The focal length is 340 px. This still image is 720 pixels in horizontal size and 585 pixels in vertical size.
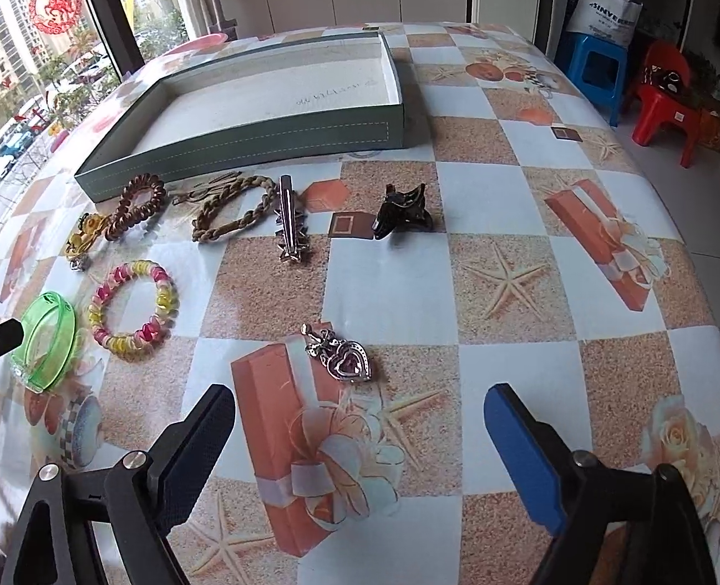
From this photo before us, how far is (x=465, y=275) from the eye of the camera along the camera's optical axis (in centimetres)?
16.9

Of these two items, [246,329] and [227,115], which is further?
[227,115]

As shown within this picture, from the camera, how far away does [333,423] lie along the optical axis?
0.135m

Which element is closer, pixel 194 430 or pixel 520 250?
pixel 194 430

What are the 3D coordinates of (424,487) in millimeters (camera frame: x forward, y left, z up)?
(118, -26, -77)

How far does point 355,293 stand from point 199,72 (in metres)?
0.379

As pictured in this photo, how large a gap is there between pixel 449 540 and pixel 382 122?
0.237 metres

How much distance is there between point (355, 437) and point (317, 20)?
165.8 centimetres

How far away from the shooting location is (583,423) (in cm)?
12.1

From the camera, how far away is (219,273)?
183mm

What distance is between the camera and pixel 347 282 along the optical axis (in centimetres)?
17.2

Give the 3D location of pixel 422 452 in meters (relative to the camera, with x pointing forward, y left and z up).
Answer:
(0.126, -0.026, -0.065)

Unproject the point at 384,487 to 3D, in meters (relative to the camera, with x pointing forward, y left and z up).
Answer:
(0.120, -0.010, -0.077)

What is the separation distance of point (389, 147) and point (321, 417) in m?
0.183

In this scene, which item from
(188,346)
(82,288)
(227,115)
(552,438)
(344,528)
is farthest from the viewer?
(227,115)

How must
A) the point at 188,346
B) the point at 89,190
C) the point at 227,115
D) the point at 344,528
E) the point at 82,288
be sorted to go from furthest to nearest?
the point at 227,115
the point at 89,190
the point at 82,288
the point at 188,346
the point at 344,528

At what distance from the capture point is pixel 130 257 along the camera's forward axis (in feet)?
0.657

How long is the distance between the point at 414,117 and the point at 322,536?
287 mm

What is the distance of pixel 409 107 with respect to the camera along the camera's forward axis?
0.263 m

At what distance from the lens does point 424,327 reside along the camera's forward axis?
156mm

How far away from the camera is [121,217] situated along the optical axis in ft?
0.645

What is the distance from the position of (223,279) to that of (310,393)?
0.084m

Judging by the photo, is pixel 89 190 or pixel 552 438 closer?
pixel 552 438
